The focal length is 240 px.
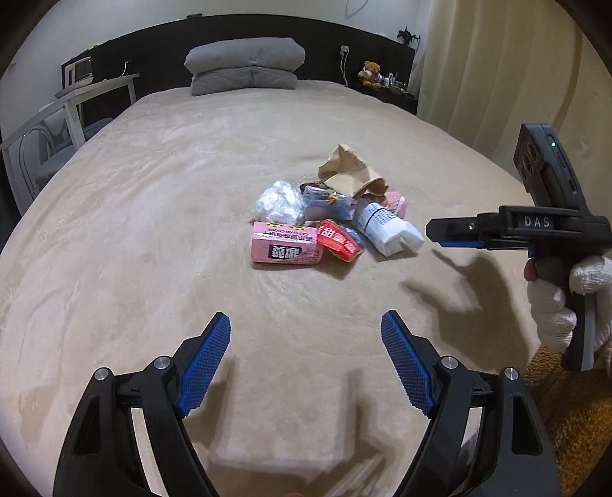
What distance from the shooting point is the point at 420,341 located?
87mm

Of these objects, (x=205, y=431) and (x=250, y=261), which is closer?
(x=205, y=431)

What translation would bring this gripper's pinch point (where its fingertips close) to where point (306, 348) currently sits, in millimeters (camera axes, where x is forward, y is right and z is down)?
(31, 0, 33)

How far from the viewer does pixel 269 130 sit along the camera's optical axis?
0.455m

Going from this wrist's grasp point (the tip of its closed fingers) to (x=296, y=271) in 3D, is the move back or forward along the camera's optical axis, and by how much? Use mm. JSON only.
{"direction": "forward", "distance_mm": 81}

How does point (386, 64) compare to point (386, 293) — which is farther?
point (386, 64)

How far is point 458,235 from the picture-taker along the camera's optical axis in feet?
0.507

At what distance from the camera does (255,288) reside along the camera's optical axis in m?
0.192

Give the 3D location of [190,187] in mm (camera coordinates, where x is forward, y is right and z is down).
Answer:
(283, -159, -93)

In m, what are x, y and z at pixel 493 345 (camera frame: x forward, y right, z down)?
(0.174, 0.191, 0.093)

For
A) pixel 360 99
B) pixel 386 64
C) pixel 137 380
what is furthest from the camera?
pixel 386 64

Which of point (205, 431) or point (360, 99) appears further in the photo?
point (360, 99)

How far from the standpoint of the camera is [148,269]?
18.5 cm

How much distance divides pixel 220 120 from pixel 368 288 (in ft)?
1.889

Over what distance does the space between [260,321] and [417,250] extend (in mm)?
173

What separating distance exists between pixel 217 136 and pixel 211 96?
0.782 metres

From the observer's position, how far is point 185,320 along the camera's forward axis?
158 millimetres

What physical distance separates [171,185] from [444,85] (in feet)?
6.758

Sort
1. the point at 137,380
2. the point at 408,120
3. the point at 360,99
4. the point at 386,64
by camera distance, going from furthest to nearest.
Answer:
1. the point at 386,64
2. the point at 360,99
3. the point at 408,120
4. the point at 137,380

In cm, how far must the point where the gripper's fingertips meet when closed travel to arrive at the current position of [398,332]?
5.4

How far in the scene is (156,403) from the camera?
51 mm

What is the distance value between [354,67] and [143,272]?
2158mm

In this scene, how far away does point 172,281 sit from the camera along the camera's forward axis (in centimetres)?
18.1

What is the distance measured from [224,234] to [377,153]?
14.12 inches

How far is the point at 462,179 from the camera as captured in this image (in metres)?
0.440

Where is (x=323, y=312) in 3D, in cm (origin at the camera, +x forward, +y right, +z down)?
(18.5, 1.3, 4.6)

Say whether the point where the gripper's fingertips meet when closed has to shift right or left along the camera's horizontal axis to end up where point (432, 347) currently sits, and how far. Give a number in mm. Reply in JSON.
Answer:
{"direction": "right", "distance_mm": 52}
